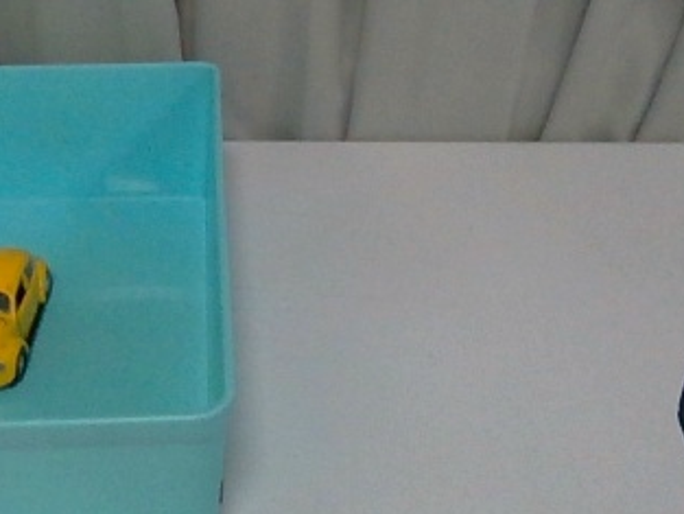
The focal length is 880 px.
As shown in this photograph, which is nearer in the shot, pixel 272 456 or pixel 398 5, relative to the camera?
pixel 272 456

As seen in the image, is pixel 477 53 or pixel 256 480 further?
pixel 477 53

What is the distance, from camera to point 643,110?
0.675 metres

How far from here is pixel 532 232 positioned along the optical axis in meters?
0.612

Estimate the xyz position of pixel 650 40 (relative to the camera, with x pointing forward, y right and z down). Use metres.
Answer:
(0.642, 0.219, -0.156)

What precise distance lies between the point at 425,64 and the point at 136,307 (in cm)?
26.9

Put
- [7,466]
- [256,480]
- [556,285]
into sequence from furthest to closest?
[556,285]
[256,480]
[7,466]

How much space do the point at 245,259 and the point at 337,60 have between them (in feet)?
0.528

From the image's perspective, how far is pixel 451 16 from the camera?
23.47 inches

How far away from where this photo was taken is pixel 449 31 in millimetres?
602

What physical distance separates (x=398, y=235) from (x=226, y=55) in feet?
0.566

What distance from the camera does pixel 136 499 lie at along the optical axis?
32.7cm

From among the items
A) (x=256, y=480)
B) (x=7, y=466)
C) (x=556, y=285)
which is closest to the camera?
(x=7, y=466)

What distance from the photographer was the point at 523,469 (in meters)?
0.434

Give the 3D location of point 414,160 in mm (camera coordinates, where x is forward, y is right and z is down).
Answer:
(689, 55, -76)

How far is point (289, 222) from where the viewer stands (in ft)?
1.976

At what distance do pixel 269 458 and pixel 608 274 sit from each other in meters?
0.265

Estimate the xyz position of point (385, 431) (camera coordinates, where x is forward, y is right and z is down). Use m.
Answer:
(0.444, 0.020, 0.085)

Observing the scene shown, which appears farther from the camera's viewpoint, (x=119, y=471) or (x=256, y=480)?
(x=256, y=480)

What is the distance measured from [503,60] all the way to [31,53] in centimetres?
33.1

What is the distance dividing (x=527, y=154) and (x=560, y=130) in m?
0.043

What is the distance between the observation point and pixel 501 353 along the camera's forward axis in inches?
19.64

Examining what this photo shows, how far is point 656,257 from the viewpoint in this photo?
1.956 feet
